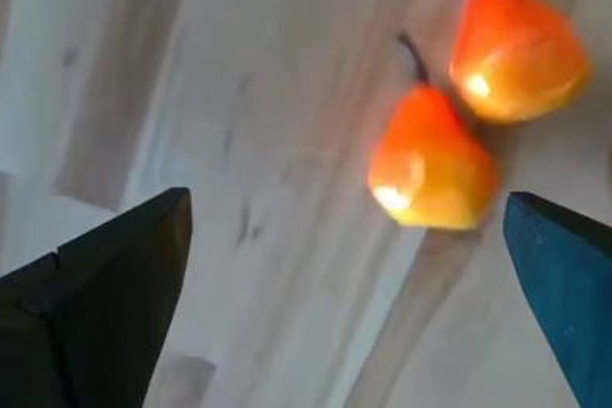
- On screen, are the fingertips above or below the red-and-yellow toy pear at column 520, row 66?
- below
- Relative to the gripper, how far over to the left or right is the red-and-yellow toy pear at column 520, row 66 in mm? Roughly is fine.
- 38 mm to the right
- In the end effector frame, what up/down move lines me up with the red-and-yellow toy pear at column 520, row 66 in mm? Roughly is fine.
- 31 mm up
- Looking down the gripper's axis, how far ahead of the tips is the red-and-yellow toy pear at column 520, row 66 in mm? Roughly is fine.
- 11 mm
